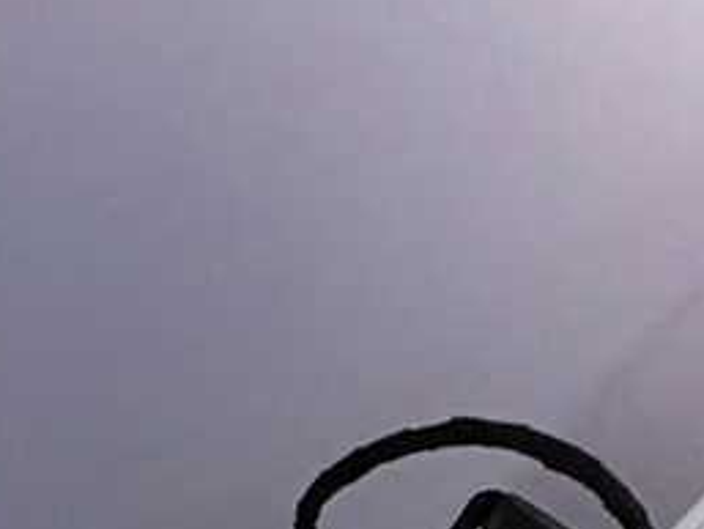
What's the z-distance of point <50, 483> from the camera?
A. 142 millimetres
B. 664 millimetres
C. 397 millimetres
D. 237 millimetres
B. 664 millimetres
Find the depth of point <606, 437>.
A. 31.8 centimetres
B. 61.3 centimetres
B. 61.3 centimetres
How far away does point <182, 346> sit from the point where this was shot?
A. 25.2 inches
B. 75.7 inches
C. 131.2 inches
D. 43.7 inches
A. 25.2 inches
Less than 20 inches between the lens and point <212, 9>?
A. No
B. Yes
A. No
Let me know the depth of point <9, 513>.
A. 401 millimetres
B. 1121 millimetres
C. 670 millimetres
C. 670 millimetres
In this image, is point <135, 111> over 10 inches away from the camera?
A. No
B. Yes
B. Yes
